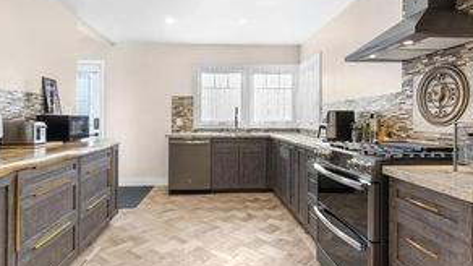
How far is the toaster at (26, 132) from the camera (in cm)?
267.6
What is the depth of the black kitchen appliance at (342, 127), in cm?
333.2
